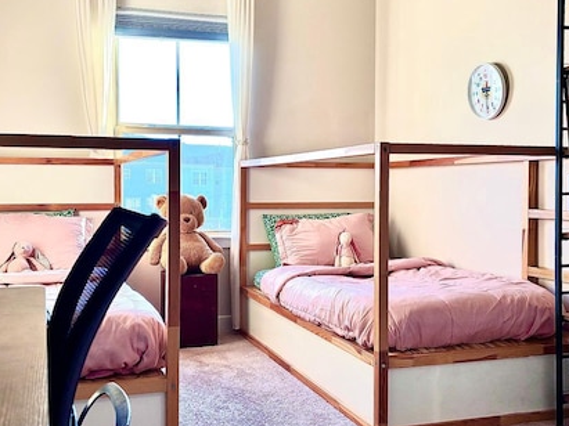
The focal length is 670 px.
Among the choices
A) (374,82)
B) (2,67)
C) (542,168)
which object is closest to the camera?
(542,168)

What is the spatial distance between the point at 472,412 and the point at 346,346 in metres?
0.57

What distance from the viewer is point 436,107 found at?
4074 mm

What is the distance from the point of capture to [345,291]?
121 inches

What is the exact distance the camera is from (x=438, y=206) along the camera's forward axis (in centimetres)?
410

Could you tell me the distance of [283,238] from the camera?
4267mm

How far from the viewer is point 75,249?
3.77 meters

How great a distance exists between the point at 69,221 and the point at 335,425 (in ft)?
6.66

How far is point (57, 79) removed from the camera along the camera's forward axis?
13.3ft

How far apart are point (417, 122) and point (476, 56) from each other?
0.68 metres

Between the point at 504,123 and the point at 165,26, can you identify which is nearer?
the point at 504,123

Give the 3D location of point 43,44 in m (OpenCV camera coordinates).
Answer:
(-1.47, -1.03, 4.01)

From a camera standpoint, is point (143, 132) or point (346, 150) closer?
point (346, 150)

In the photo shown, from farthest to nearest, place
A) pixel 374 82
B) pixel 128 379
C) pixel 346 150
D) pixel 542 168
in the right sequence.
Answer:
pixel 374 82 > pixel 542 168 > pixel 346 150 > pixel 128 379

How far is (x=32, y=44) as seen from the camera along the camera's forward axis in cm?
399

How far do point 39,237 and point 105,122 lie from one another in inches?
32.0

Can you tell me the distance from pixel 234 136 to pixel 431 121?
1.26m

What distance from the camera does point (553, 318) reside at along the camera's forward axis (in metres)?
2.91

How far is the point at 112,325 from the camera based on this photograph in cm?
231

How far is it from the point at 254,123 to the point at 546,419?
2.56 m

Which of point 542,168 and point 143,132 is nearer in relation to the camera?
point 542,168

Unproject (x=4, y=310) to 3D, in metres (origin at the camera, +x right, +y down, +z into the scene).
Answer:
(-0.50, 0.17, 1.18)

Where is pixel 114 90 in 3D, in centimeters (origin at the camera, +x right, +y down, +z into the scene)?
(-108, -78, 416)
